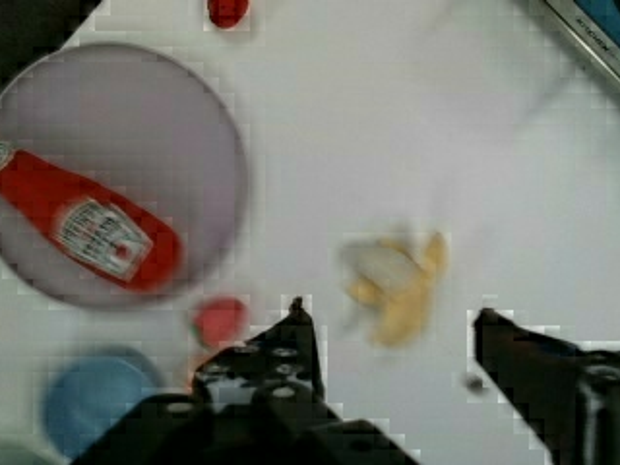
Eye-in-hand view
Input: does point [378, 61] sit further than 110 centimetres away from the lens
Output: no
Input: depth of the banana seen at [398, 281]
Don't use digits.
Output: sixty centimetres
Input: Give me the range from the camera to point [597, 233]. Don't use digits.
Output: sixty-two centimetres
Input: Point [524, 324] — depth? Don't use digits.
Output: sixty-two centimetres
Input: Estimate the real-world distance between the banana seen at [398, 281] and point [192, 144]. Don't use digits.
Output: twenty-five centimetres
Input: Let me know the depth of point [121, 115]. Don't use digits.
Output: fifty-seven centimetres
